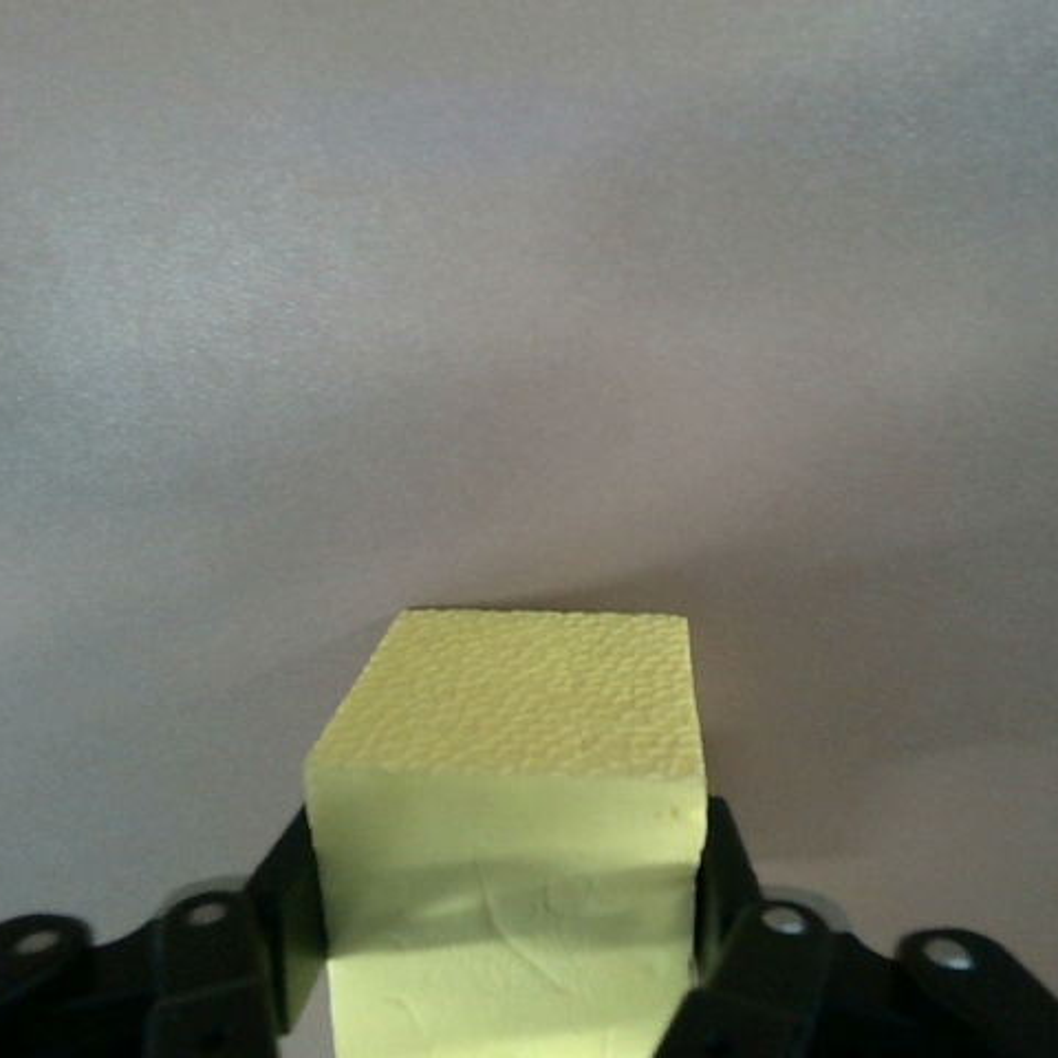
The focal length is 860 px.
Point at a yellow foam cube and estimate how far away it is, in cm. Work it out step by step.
Position in the image: (508, 781)
Edges: (314, 834), (704, 834)
Size in pixels = 704 − 314 = 390 px
True size ≈ 5.8 cm
Distance from the camera = focal length × true size ÷ size in pixels = 860 × 5.8 ÷ 390 = 12.8 cm
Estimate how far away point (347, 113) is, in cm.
14.9
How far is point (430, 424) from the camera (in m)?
0.167
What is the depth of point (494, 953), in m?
0.131
